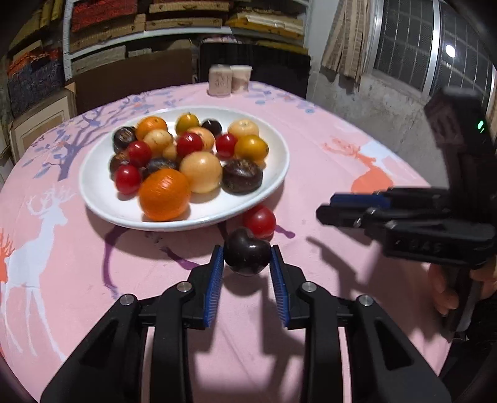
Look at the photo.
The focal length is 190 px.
**With the red tomato @ (128,178) as the reference, is the small dark round fruit @ (247,255) down or up on screen?**
down

**From where the camera sits, is the red tomato @ (128,178) farther or closer than the small dark round fruit @ (247,255)?**
farther

**Along the horizontal axis of the image, is the white plate @ (101,196) left or right of the small dark round fruit @ (247,255)?**
left

**Which side of the image would the small dark round fruit @ (247,255) move toward on its way to the red tomato @ (128,178), the left or the right?**
left

**Is the width of the small dark round fruit @ (247,255) under 3 inches? Yes or no?**
yes

